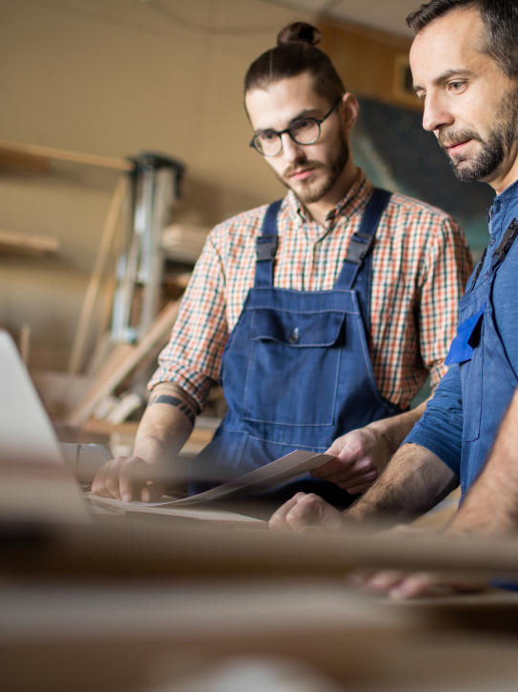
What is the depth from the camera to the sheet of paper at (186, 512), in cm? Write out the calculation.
Edge pixels: (88, 502), (265, 524)
Actual size across the view ≈ 23.6 cm
Size in the image = √((265 - 88)² + (524 - 502)²) = 178 px
Focal length ≈ 860 px
Depth = focal length × actual size / size in the image = 860 × 23.6 / 178 = 114.0 cm
